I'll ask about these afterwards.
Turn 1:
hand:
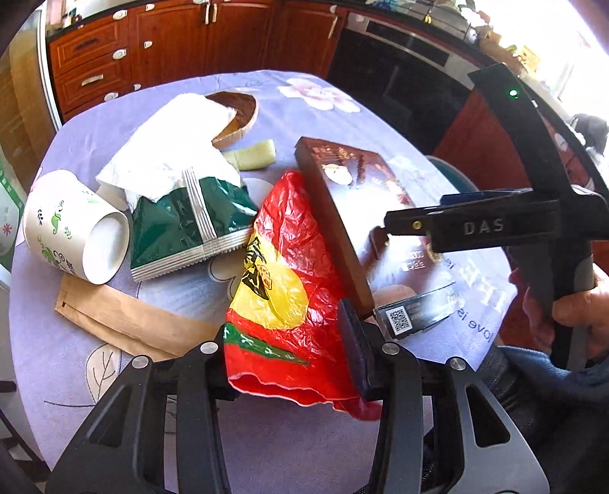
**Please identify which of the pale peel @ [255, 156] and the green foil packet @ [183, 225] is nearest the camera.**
The green foil packet.

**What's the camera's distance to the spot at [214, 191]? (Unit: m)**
0.153 metres.

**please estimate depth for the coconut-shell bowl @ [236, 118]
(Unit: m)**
0.216 metres.

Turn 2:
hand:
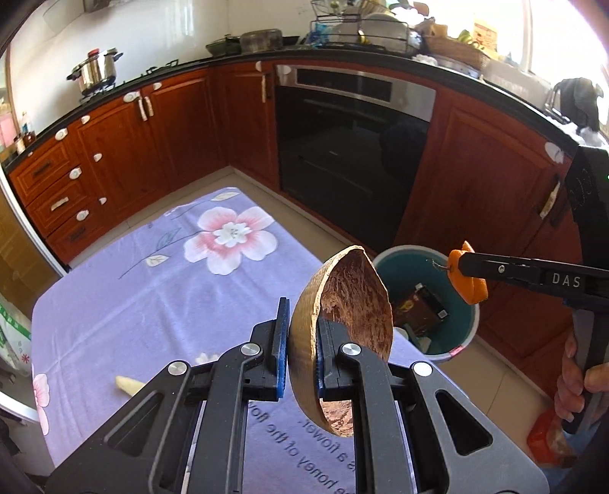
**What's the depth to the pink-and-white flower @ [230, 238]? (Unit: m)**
0.377 metres.

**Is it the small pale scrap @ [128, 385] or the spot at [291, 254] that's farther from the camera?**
The spot at [291, 254].

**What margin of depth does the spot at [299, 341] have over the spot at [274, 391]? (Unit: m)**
0.020 metres.

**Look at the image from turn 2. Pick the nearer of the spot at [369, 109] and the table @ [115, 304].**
The table @ [115, 304].

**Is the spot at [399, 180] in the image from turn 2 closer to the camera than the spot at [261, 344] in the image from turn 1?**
No.

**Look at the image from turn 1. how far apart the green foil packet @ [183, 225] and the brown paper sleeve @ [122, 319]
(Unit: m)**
0.079 metres.

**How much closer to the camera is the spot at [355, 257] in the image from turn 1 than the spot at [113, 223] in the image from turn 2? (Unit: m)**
0.856 metres.

